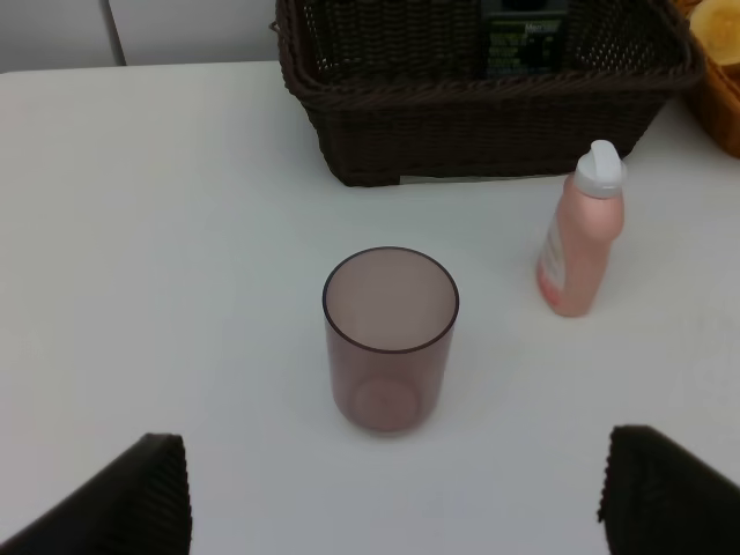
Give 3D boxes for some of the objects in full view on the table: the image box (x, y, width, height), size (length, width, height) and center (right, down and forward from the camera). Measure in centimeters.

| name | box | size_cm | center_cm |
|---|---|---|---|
| translucent brown cup | [323, 247, 136, 185] | [6.9, 6.7, 9.9] | [0.9, 4.2, 39.2] |
| pink plastic bottle | [536, 141, 90, 176] | [4.1, 2.7, 11.5] | [13.1, -2.2, 43.9] |

